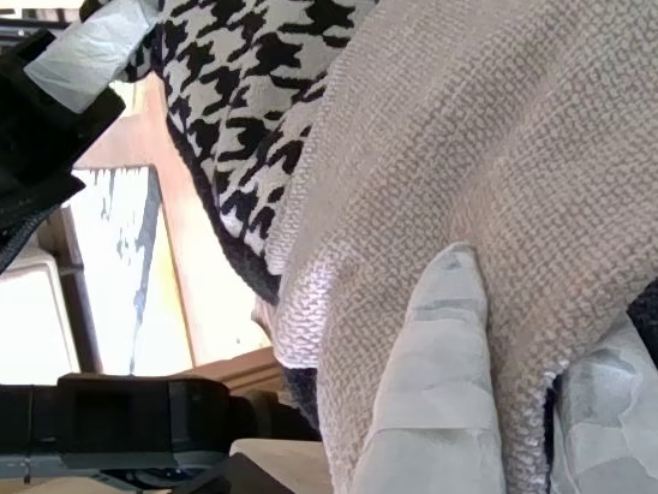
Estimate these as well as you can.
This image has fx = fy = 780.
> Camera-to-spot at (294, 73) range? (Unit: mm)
267
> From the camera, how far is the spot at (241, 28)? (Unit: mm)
288
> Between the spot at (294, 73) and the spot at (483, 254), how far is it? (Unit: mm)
149
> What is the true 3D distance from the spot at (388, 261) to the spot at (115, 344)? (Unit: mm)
3626
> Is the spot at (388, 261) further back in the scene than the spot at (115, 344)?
No
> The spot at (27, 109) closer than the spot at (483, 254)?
No
